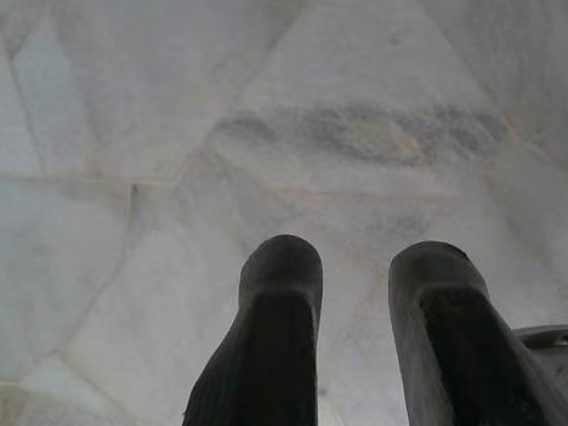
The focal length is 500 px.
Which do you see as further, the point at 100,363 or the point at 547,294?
the point at 100,363

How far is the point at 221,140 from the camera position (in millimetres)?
650

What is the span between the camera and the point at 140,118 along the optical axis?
0.678 m

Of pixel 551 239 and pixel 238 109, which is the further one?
pixel 238 109

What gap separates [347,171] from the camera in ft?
2.002

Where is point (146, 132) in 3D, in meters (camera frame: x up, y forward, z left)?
(0.105, 0.675, 0.181)

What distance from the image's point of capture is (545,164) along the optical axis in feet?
1.830

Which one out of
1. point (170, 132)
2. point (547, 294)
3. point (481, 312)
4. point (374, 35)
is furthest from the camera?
point (170, 132)

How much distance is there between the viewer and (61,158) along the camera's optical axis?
0.703 meters

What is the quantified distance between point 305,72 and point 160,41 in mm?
200

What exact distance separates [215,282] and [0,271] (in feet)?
1.041

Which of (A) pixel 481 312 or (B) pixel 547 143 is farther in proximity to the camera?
(B) pixel 547 143

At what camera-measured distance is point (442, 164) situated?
23.02 inches

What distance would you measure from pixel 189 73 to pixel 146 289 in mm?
289

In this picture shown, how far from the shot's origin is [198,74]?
0.661m

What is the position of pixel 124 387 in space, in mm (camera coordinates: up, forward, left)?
(-234, 664, 212)

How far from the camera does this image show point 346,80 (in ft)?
2.024

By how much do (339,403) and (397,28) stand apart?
46.8cm

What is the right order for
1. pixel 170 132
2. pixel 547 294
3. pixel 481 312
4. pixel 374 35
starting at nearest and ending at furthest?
pixel 481 312 → pixel 547 294 → pixel 374 35 → pixel 170 132

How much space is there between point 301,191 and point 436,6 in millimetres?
277

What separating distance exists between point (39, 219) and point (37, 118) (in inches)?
5.50

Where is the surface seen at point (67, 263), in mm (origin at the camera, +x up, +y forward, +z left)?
(-70, 693, 294)

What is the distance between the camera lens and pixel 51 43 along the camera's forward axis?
0.715 meters
